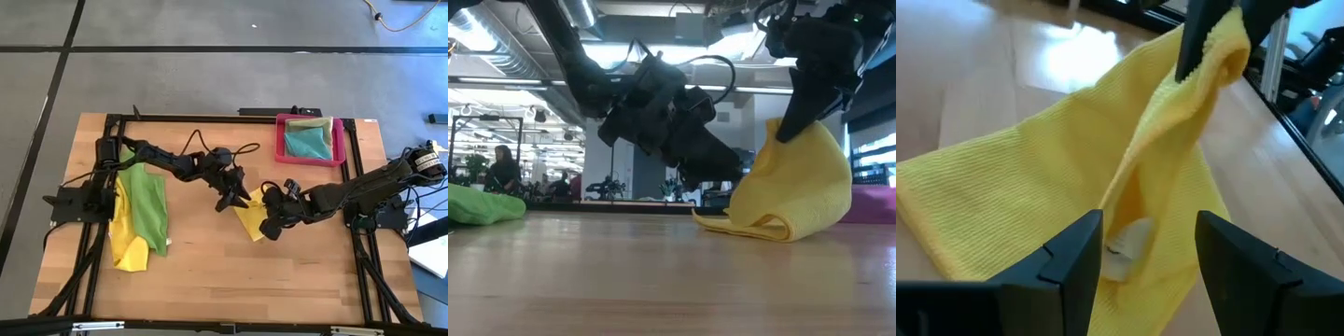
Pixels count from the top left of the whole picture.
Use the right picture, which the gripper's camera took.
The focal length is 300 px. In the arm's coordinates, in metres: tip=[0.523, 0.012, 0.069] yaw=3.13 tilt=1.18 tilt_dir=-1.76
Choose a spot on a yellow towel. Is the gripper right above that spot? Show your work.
Yellow towel: at (1037, 177)
Going straight down, the gripper lands at: (1088, 298)
Error right in the picture ~ -0.042 m
Error up in the picture ~ 0.065 m
Picture right, in the arm's axes = (cos(yaw), sin(yaw)) = (cos(3.13), sin(3.13)) = (-1.000, 0.012)
Picture up, in the arm's axes = (-sin(yaw), cos(yaw)) = (-0.012, -1.000)
Move = error right * picture right + error up * picture up = -0.042 * (-1.000, 0.012) + 0.065 * (-0.012, -1.000) = (0.041, -0.066) m
New position = tip + move = (0.523, 0.012) + (0.041, -0.066) = (0.564, -0.054) m
Length of the move = sqrt(0.041**2 + (-0.066)**2) = 0.078 m
Lined up (within 0.02 m)? 0.078 >= 0.02, so no
